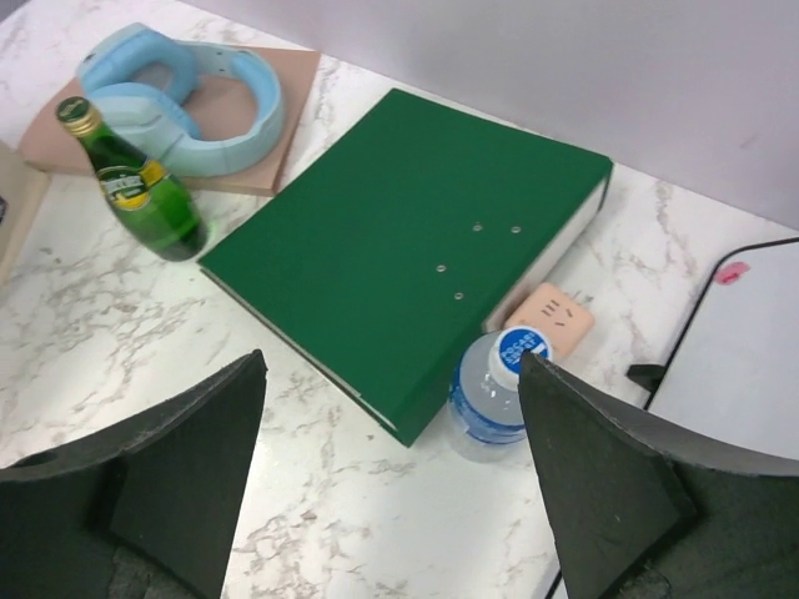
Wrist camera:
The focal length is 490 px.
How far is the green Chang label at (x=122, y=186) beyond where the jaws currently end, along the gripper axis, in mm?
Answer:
258
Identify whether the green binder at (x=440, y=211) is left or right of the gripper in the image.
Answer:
right
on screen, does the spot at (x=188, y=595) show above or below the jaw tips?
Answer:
Below.
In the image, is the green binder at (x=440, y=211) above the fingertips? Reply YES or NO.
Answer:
YES.
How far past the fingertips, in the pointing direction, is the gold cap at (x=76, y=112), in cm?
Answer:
25.6
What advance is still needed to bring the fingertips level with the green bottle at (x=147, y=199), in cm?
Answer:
26.5
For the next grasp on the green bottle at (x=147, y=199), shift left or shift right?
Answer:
left
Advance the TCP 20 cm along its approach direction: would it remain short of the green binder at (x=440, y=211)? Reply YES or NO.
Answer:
YES.
